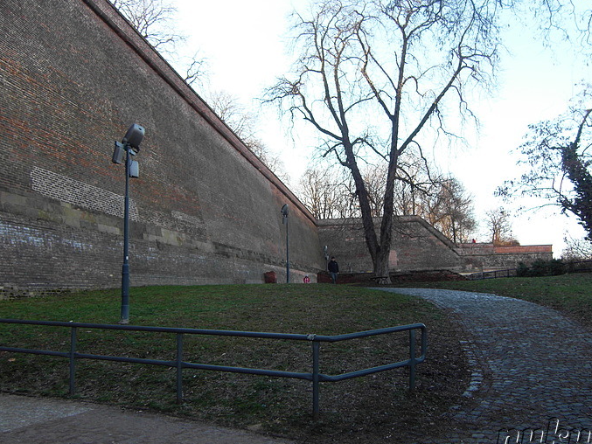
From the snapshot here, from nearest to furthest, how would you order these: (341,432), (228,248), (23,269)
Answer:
1. (341,432)
2. (23,269)
3. (228,248)

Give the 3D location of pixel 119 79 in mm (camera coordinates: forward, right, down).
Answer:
(18205, -6368, -5156)

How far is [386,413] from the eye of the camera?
5018 millimetres

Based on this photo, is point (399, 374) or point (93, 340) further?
point (93, 340)

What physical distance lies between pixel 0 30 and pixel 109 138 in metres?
4.56

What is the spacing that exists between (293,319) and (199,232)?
41.3 feet

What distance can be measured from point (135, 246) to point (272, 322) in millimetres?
8837

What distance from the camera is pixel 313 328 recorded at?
8907 millimetres

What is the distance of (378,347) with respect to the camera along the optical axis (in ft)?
25.2

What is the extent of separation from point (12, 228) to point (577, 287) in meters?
16.5

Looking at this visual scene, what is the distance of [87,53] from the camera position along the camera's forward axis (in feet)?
53.5

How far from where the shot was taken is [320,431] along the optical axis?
4.53 metres

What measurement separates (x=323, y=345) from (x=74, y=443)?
3.82 m

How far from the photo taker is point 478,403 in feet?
18.1

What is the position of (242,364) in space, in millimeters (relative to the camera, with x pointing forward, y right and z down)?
(6642, -703, 1875)

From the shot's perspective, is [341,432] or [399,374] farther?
[399,374]

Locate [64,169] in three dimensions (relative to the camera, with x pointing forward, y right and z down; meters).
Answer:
(14.08, -6.45, -1.45)

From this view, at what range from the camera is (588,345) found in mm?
8401

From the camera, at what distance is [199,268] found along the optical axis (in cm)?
2075

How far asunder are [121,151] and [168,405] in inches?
232

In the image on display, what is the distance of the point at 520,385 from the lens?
619 cm

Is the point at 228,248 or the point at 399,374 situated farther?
the point at 228,248

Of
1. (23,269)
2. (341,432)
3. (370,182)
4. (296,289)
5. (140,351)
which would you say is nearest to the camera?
(341,432)
